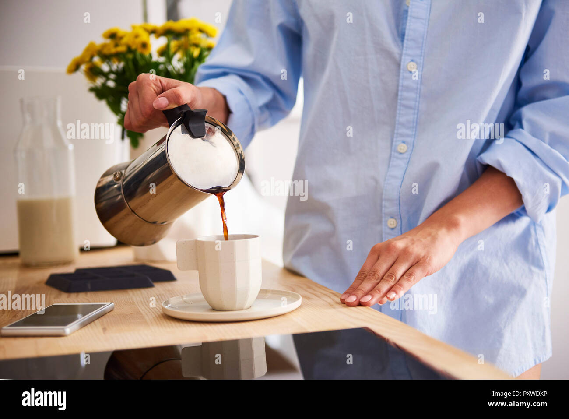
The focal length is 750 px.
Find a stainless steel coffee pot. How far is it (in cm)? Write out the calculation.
Pixel: (161, 184)
Edge pixels: (107, 229), (226, 126)
Apparent span = sqrt((226 - 107)^2 + (229 - 126)^2) = 157 px
Actual span ≈ 16.2 cm
Distance from the camera = focal length * actual span / apparent span = 750 * 16.2 / 157 = 77.4 cm
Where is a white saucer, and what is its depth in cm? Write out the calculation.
Pixel: (252, 313)
Edge pixels: (163, 311), (301, 301)
Apparent span = sqrt((301 - 163)^2 + (311 - 301)^2) = 138 px
Actual span ≈ 13.5 cm
Distance from the camera = focal length * actual span / apparent span = 750 * 13.5 / 138 = 73.4 cm
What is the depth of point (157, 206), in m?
0.78
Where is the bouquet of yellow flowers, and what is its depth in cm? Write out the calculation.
Pixel: (142, 58)
Edge pixels: (68, 73), (216, 30)
Apparent span = sqrt((216 - 68)^2 + (73 - 30)^2) = 154 px
Actual span ≈ 23.3 cm
Distance from the camera = focal length * actual span / apparent span = 750 * 23.3 / 154 = 113.5 cm
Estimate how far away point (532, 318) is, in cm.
88.0
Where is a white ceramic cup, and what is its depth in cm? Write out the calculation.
Pixel: (223, 268)
Edge pixels: (178, 241), (258, 292)
Apparent span = sqrt((258 - 178)^2 + (292 - 241)^2) = 95 px
Actual span ≈ 9.0 cm
Distance from the camera = focal length * actual span / apparent span = 750 * 9.0 / 95 = 71.1 cm
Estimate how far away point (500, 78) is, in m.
0.85
